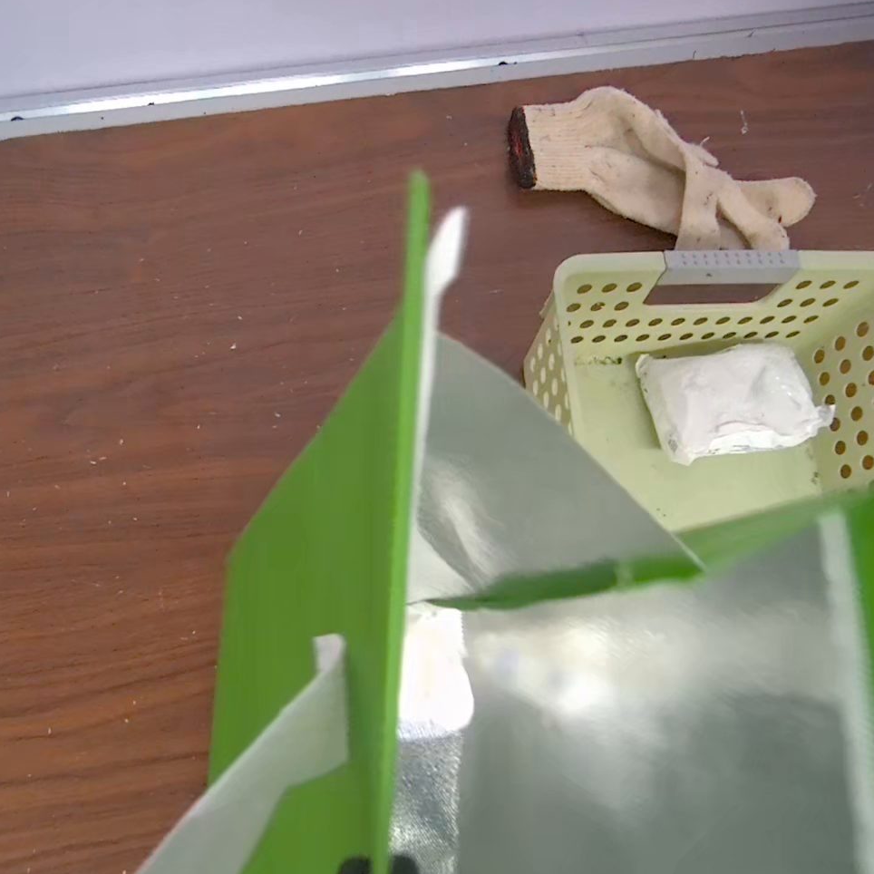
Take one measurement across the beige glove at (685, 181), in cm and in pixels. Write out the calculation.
Actual span ≈ 21.5 cm
Edge pixels: (511, 116), (796, 223)
Span in the image = √((796 − 511)² + (223 − 116)²) = 304 px
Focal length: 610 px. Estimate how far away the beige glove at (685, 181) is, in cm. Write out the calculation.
Depth = focal length × actual span ÷ span in the image = 610 × 21.5 ÷ 304 = 43.1 cm
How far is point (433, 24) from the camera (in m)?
0.449
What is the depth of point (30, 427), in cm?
38.0
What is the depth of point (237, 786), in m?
0.092
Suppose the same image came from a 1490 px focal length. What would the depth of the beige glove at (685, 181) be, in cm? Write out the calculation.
Depth = focal length × actual span ÷ span in the image = 1490 × 21.5 ÷ 304 = 105.4 cm
